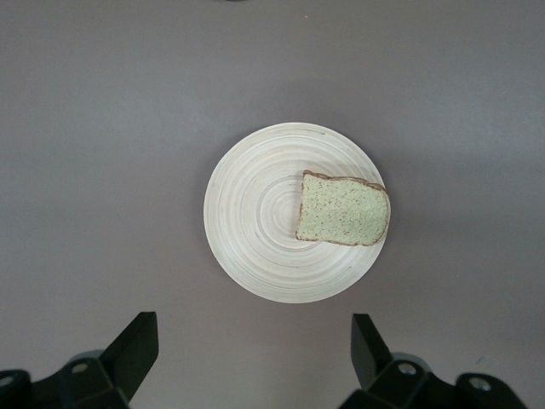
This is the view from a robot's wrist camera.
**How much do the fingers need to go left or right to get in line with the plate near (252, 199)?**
0.029 metres to the left

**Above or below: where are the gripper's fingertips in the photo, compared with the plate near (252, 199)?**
below

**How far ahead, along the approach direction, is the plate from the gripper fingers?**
0.401 metres

